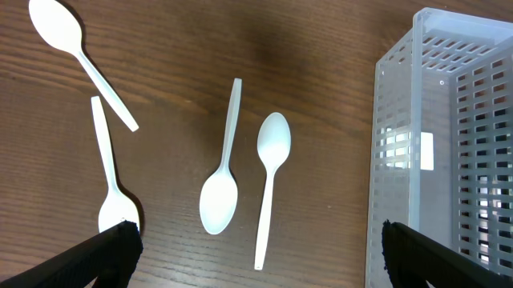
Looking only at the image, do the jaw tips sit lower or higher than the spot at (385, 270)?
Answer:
higher
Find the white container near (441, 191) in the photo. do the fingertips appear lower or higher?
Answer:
lower
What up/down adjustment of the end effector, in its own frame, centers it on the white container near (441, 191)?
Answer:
11.4 cm down
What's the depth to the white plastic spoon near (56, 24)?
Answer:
27.4 cm
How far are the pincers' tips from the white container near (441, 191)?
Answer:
30.6 cm
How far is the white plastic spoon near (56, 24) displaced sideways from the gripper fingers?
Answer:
21.5 cm to the left
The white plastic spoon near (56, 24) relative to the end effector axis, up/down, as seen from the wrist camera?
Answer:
6.7 cm up
